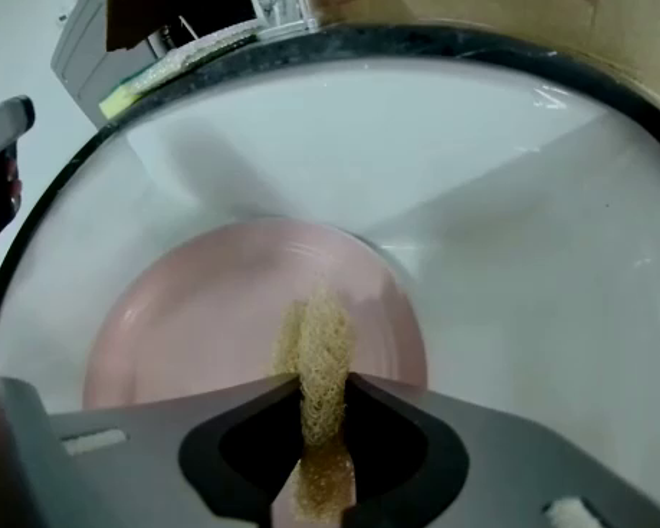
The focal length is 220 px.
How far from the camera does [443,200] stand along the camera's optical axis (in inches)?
5.13

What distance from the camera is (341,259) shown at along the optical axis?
0.574ft

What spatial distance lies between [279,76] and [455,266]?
0.552ft

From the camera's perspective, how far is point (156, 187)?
8.27 inches

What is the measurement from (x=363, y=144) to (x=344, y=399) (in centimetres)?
14.0

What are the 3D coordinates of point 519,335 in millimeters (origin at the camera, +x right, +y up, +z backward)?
(122, -46, -109)

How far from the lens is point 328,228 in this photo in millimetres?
181

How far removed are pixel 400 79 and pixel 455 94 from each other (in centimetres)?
2.7

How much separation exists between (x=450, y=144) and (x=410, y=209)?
5.2cm

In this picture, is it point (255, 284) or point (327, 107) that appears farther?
point (255, 284)

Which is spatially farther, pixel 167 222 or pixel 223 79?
pixel 167 222

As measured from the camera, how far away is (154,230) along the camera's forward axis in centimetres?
21.0

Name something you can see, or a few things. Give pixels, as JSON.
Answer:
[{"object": "plate", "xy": [190, 334]}, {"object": "white sink", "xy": [541, 233]}]

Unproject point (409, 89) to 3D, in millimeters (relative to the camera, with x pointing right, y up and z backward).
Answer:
(39, 86, -87)

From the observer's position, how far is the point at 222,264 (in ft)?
0.651

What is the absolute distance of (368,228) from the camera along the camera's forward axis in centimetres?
17.3

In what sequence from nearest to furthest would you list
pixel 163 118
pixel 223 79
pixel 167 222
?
1. pixel 223 79
2. pixel 163 118
3. pixel 167 222

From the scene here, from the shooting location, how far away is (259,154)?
0.152 metres
